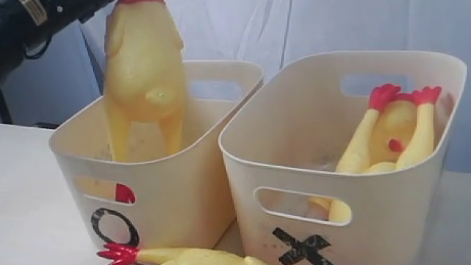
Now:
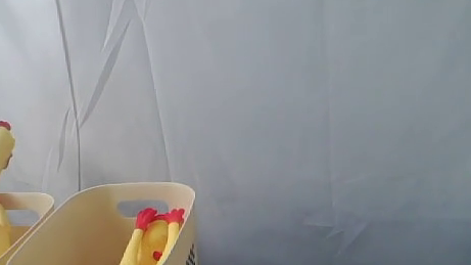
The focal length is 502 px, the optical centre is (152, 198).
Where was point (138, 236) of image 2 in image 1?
[372, 119]
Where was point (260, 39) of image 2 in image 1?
out of view
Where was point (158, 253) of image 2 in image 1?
[396, 142]
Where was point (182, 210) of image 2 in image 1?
[438, 88]
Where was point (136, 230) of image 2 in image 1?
[370, 111]
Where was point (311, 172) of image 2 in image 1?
out of view
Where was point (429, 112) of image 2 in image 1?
out of view
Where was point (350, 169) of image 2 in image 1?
out of view
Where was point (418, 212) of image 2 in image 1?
out of view
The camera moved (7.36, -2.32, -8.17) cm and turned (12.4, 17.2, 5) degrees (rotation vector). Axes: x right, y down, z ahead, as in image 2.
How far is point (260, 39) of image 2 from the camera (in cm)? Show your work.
Match in image 1: out of view, so can't triangulate
Depth by eye: about 67.2 cm
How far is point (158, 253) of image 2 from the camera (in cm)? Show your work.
Match in image 1: (396, 142)
Lens distortion: small
Without the rotation = (396, 142) rotated by (-12.4, -17.2, -5) degrees = (228, 239)
Shift in x = 228 - 158 = 70 px
Pixels from centre = 228 - 152 = 76 px
Depth = (focal length * move right - pixels from centre * move ahead) / shift = (502 * 7.36 - 76 * (-8.17)) / 70 = (3694.72 - (-620.92)) / 70 = 4315.64 / 70 = 61.7 cm
